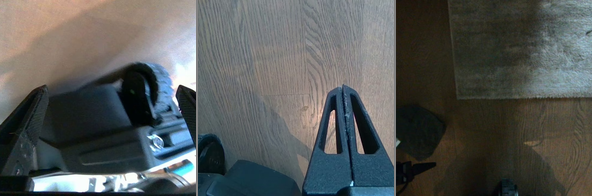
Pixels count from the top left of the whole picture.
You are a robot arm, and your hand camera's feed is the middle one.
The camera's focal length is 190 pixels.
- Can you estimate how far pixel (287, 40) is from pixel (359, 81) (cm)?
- About 18.9 centimeters.
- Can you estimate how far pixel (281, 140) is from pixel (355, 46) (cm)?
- About 31.6 centimeters.
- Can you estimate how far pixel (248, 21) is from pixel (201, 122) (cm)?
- About 30.1 centimeters.
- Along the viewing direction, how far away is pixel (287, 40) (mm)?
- About 432 millimeters.
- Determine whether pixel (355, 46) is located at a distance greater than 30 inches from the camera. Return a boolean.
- False
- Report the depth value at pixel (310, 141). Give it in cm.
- About 52.8 centimeters.
